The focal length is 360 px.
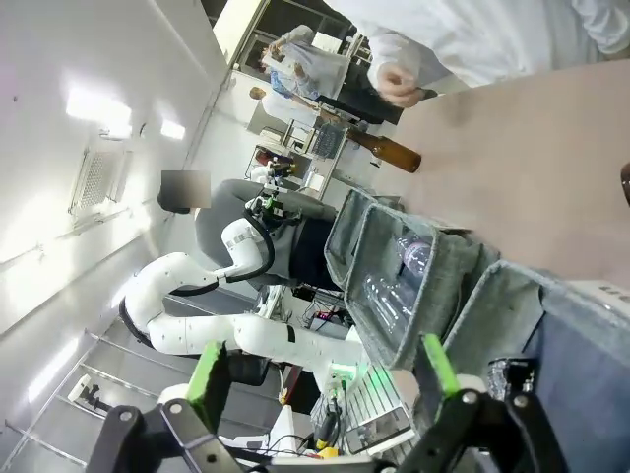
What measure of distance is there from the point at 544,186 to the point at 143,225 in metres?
4.875

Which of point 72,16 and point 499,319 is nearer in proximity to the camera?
point 499,319

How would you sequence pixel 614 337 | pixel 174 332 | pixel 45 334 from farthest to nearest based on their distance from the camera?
pixel 45 334
pixel 174 332
pixel 614 337

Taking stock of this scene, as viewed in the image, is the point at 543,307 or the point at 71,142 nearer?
the point at 543,307

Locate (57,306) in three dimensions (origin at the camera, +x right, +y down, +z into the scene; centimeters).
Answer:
(-245.5, 59.3, 271.1)

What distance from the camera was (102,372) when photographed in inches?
134.22

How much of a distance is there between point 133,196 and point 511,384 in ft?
13.933

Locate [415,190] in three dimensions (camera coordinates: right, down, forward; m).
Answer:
(0.237, -0.127, 0.806)

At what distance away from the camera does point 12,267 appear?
6.048ft

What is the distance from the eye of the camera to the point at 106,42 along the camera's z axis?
2.015m

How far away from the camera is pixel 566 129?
1.252 feet

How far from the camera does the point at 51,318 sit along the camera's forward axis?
2.632 meters

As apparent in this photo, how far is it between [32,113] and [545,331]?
2.573m

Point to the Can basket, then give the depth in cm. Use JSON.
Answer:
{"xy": [551, 314], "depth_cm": 32.4}

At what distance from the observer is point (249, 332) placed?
96.3cm

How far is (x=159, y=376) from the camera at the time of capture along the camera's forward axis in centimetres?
388.5

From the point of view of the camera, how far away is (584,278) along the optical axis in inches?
11.94

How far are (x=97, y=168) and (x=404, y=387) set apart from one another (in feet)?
10.249
